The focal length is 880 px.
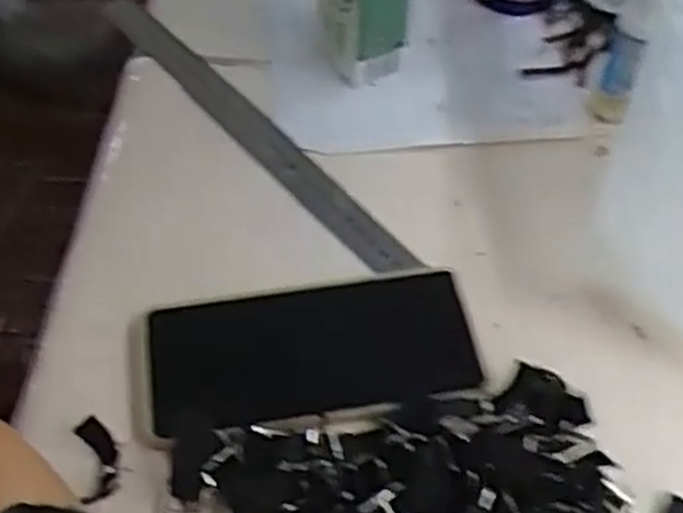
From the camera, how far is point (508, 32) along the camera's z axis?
600 mm

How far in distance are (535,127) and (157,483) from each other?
0.305 metres

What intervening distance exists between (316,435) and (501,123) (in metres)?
0.242

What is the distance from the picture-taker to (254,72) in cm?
56.9

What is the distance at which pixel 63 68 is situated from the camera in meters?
1.004

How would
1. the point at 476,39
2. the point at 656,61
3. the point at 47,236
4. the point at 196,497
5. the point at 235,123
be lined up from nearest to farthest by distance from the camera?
the point at 196,497, the point at 656,61, the point at 235,123, the point at 476,39, the point at 47,236

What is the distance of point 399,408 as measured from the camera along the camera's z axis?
1.358ft

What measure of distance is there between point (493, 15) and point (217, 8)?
220 mm

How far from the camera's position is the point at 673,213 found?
1.476 feet

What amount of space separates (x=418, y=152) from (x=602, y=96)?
119mm

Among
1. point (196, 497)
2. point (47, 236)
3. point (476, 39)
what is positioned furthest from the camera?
point (47, 236)

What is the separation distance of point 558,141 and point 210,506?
0.968 feet

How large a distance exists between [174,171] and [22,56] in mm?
547

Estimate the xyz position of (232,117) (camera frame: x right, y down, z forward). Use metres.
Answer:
(-0.066, -0.084, 0.535)

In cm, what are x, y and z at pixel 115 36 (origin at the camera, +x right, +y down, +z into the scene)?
(-24.7, -24.1, 96.3)

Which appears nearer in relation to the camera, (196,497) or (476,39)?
(196,497)

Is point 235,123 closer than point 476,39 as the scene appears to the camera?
Yes

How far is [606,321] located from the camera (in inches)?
18.09

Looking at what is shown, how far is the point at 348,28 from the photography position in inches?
20.91

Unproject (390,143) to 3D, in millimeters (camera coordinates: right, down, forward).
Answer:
(29, -68, 533)

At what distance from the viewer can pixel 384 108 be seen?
0.550 meters

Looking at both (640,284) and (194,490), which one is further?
(640,284)

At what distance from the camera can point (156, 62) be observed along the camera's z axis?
1.868ft
